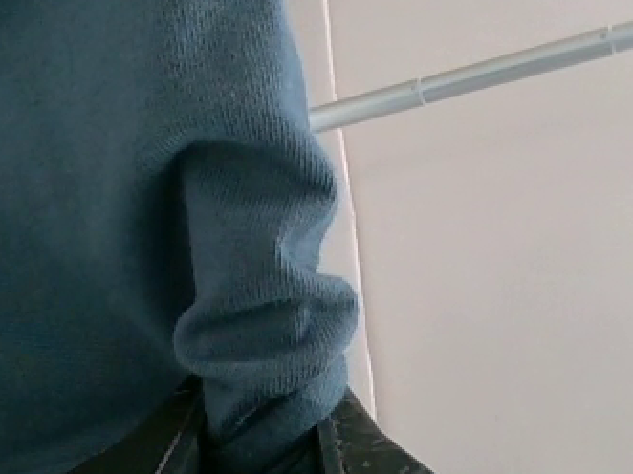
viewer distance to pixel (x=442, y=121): 76.9 cm
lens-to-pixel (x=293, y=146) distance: 10.9 cm
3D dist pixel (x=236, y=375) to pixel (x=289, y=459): 1.5 cm
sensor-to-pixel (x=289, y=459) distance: 10.8 cm
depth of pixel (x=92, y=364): 14.6 cm
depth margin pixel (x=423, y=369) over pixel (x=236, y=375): 64.4 cm
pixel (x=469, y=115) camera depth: 76.0 cm
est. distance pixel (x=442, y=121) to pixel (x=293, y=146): 68.0 cm
